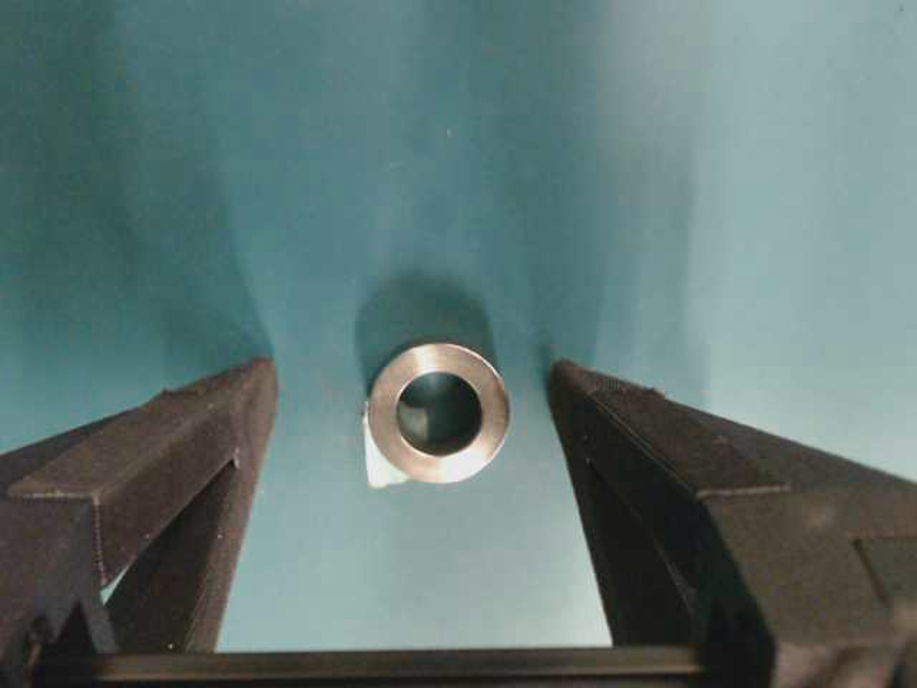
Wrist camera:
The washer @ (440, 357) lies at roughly 15 centimeters from the camera.
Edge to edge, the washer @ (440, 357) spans 2 centimeters.
